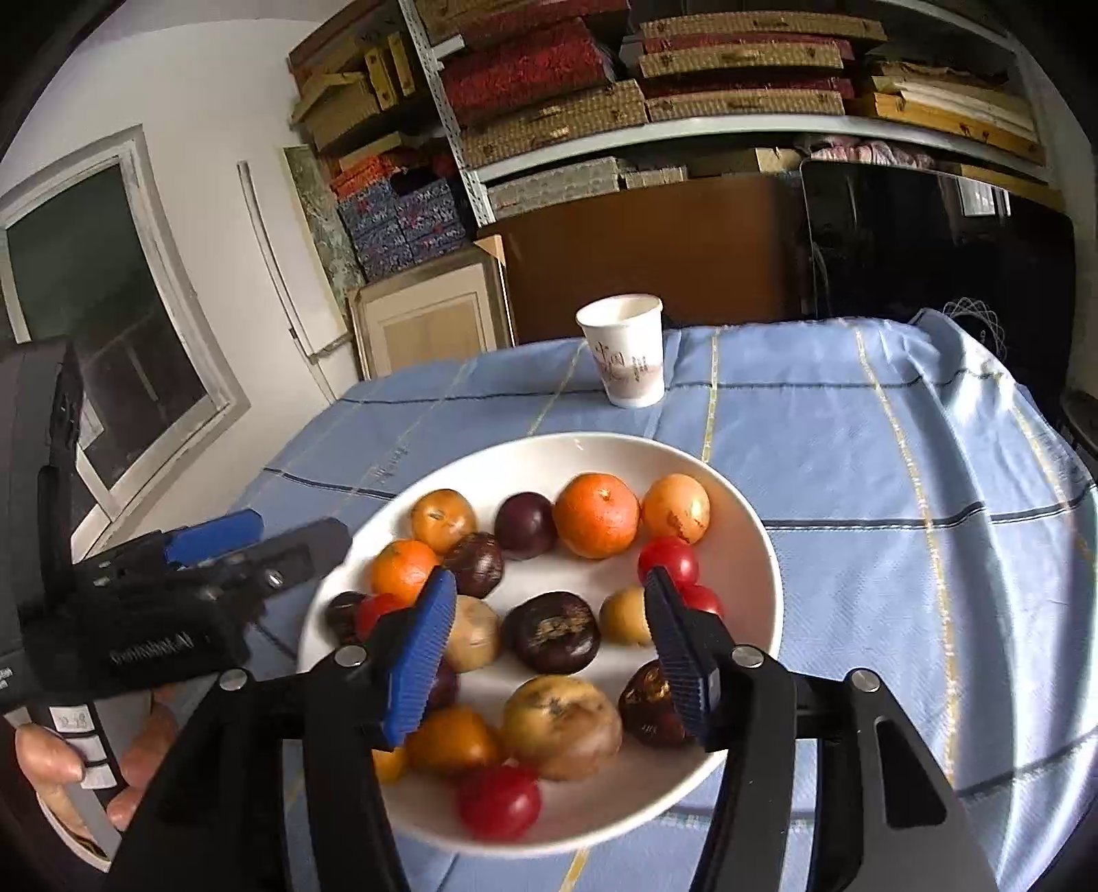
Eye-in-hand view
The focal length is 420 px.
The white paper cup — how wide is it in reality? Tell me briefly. That'd be about 5.9 cm.
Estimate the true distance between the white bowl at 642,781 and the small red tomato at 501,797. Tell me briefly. The distance is about 5.1 cm.
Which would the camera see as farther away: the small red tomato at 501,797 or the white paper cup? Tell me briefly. The farther one is the white paper cup.
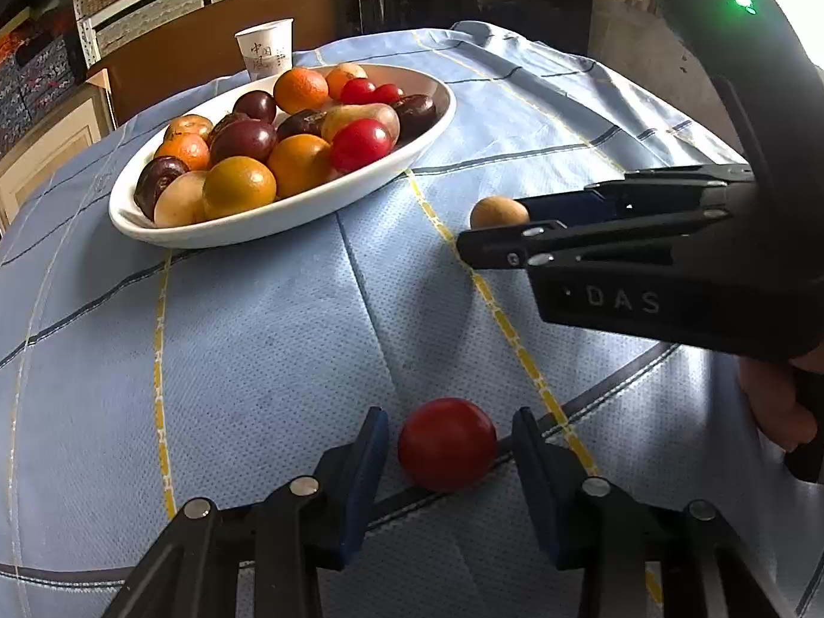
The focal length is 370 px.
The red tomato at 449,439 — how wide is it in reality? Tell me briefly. That'd be about 3.0 cm.
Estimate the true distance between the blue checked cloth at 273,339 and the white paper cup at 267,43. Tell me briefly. The distance is about 38.3 cm.
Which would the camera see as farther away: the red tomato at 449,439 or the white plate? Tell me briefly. The farther one is the white plate.
